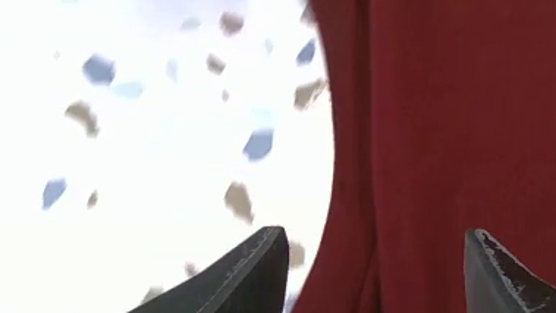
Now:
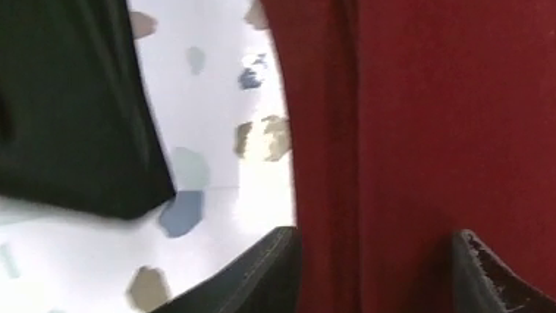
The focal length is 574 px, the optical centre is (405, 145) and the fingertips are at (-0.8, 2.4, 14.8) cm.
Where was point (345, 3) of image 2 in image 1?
[365, 6]
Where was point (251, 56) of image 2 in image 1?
[305, 41]
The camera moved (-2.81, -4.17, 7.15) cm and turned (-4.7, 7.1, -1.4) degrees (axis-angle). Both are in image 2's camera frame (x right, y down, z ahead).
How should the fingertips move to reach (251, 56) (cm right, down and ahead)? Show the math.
In image 1: (305, 41)
Lens distortion: small
Without the rotation = (305, 41) rotated by (4.7, -7.1, 1.4) degrees = (230, -16)
Disparity in y = -16 - 56 = -72 px
Pixels from centre = -16 - 145 = -161 px
Depth = (focal length · move down - pixels from centre · move ahead) / disparity = (574 · (-4.17) - (-161) · 7.15) / (-72) = (-2393.58 - (-1151.15)) / (-72) = -1242.43 / (-72) = 17.3 cm
Right of the camera = (x - centre x) · depth / focal length = (251 - 405) · 17.3 / 574 = -4.6 cm
Down from the camera = (y - centre y) · depth / focal length = (56 - 145) · 17.3 / 574 = -2.7 cm
Offset = (right, down, depth) - fingertips = (-4.6, -2.7, 17.3) - (-0.8, 2.4, 14.8) = (-3.8, -5.1, 2.5) cm
Between the fingers? no
